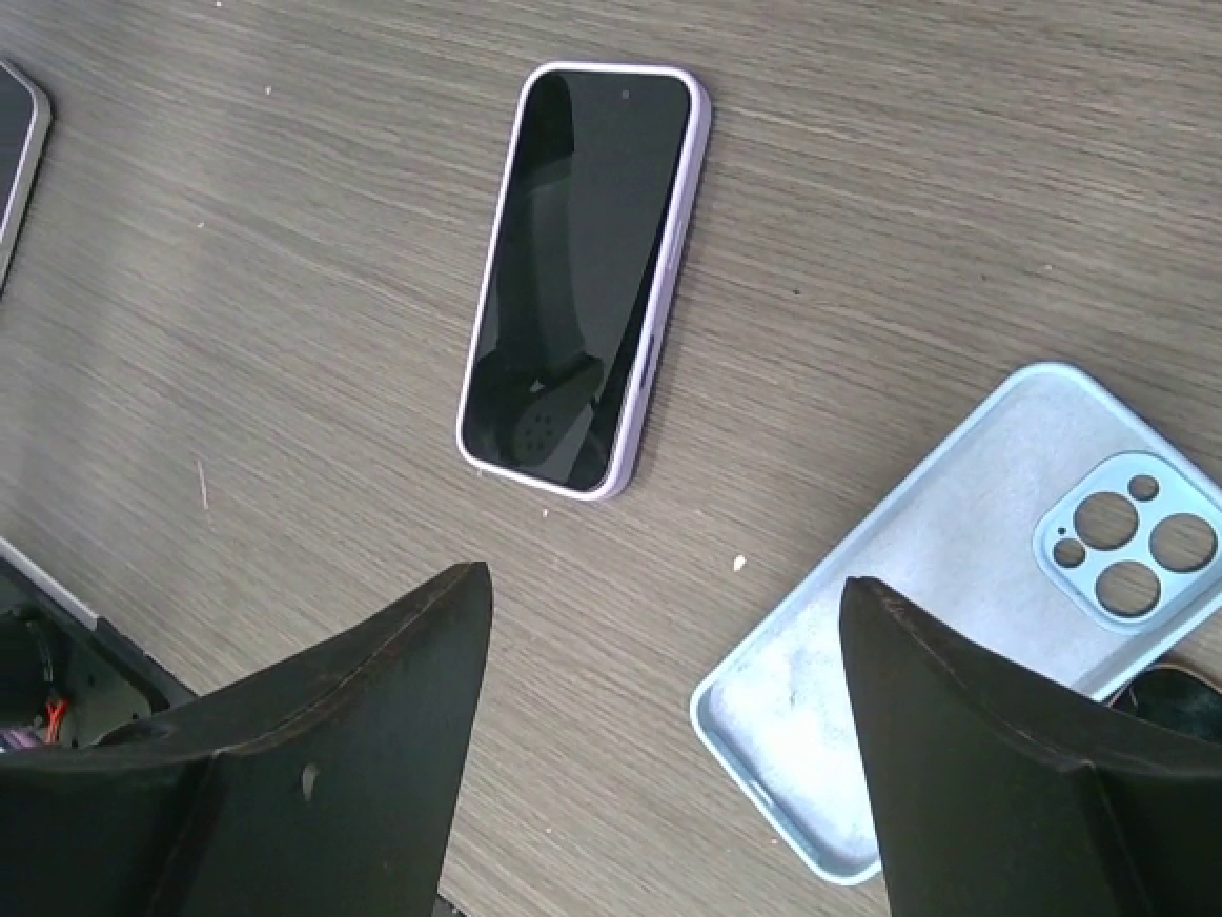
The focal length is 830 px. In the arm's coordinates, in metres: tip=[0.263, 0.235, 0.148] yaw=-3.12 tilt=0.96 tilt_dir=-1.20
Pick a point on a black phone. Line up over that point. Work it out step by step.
Black phone: pixel (1170, 695)
Spot straight below the gripper: (834, 553)
Error right in the picture ≈ 0.093 m
Error up in the picture ≈ -0.036 m
Picture right, in the arm's axes = (cos(yaw), sin(yaw)) = (cos(-3.12), sin(-3.12)) = (-1.000, -0.022)
Picture up, in the arm's axes = (-sin(yaw), cos(yaw)) = (0.022, -1.000)
Move = error right · picture right + error up · picture up = 0.093 · (-1.000, -0.022) + (-0.036) · (0.022, -1.000) = (-0.094, 0.034) m
Target = tip + move = (0.263, 0.235) + (-0.094, 0.034) = (0.169, 0.269) m
Length of the move = √((-0.094)² + 0.034²) = 0.100 m
Lined up before the move (within 0.02 m)? 0.100 ≥ 0.02, so no
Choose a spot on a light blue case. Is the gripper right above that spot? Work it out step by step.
Light blue case: pixel (974, 535)
Spot straight below the gripper: (834, 553)
Error right in the picture ≈ 0.041 m
Error up in the picture ≈ 0.007 m
Picture right, in the arm's axes = (cos(yaw), sin(yaw)) = (cos(-3.12), sin(-3.12)) = (-1.000, -0.022)
Picture up, in the arm's axes = (-sin(yaw), cos(yaw)) = (0.022, -1.000)
Move = error right · picture right + error up · picture up = 0.041 · (-1.000, -0.022) + 0.007 · (0.022, -1.000) = (-0.041, -0.008) m
Target = tip + move = (0.263, 0.235) + (-0.041, -0.008) = (0.222, 0.227) m
Length of the move = √((-0.041)² + (-0.008)²) = 0.042 m
Lined up (within 0.02 m)? 0.042 ≥ 0.02, so no
